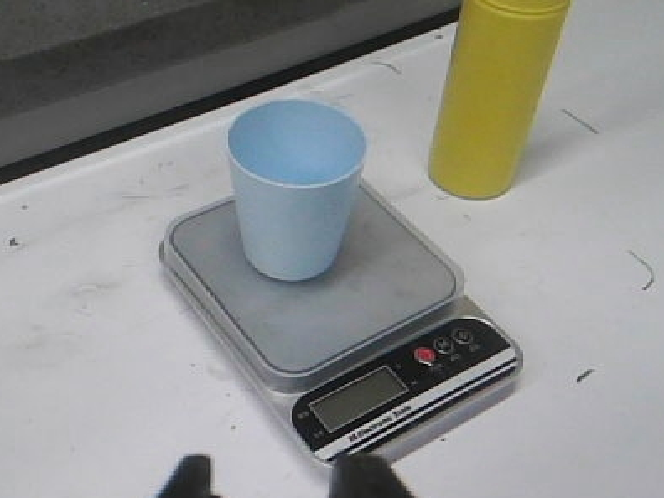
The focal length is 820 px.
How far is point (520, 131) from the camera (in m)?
0.56
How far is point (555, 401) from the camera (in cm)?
47.7
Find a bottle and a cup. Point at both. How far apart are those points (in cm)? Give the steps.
Bottle: at (515, 2), depth ~ 47.9 cm
Cup: at (295, 151), depth ~ 46.5 cm
Difference across the image ~ 15.5 cm
Depth difference = 47.9 - 46.5 = 1.4 cm
Total distance = sqrt(difference across the image**2 + depth difference**2) = sqrt(15.5**2 + 1.4**2) = 15.6 cm
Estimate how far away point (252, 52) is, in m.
0.64
